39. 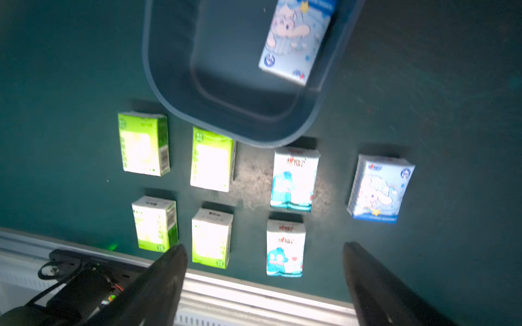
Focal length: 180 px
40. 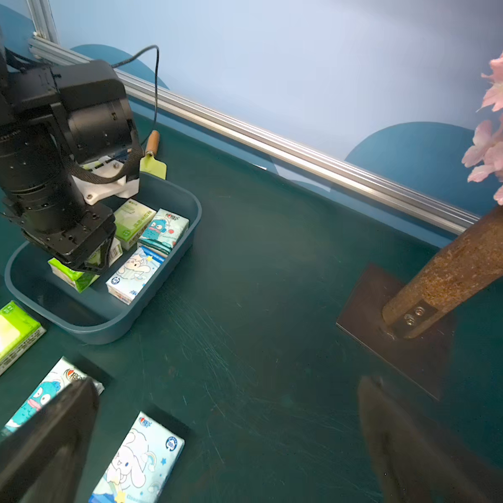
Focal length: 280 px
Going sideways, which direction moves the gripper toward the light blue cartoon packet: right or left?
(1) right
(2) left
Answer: 2
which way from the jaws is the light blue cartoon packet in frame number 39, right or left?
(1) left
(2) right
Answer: 2
